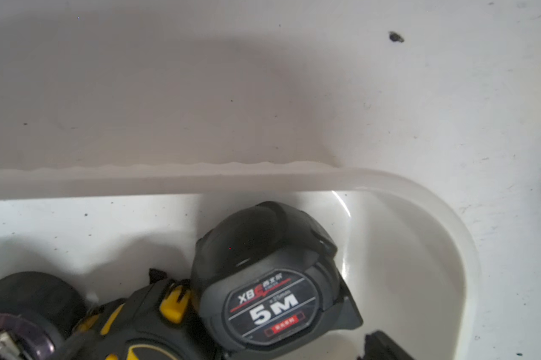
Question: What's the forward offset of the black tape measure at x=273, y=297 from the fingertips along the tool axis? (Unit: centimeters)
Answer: 2.5

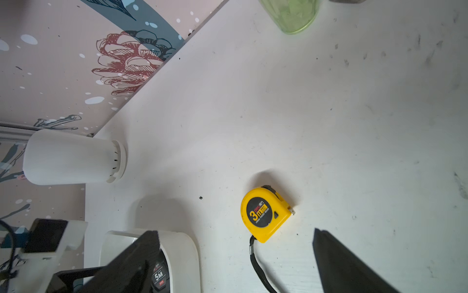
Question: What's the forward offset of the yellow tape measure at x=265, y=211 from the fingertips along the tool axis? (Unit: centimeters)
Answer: 8.6

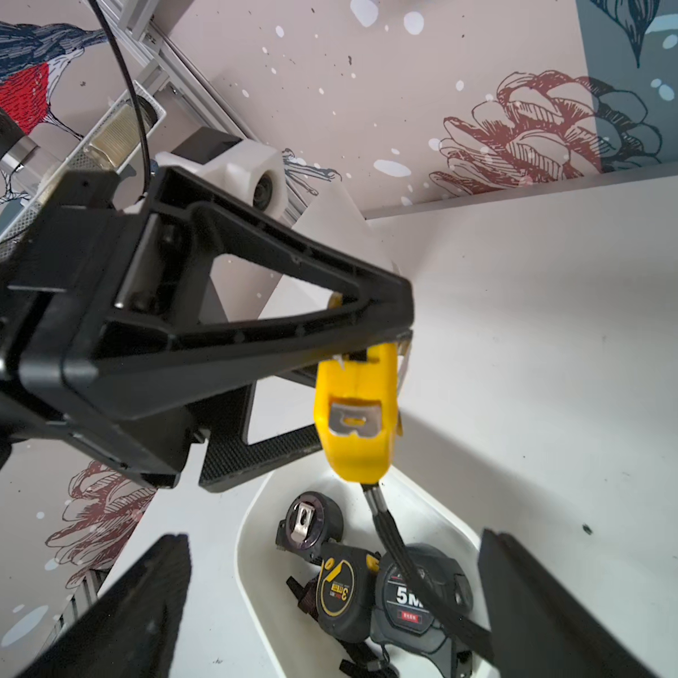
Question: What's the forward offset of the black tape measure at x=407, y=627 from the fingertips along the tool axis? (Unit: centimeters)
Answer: 9.1

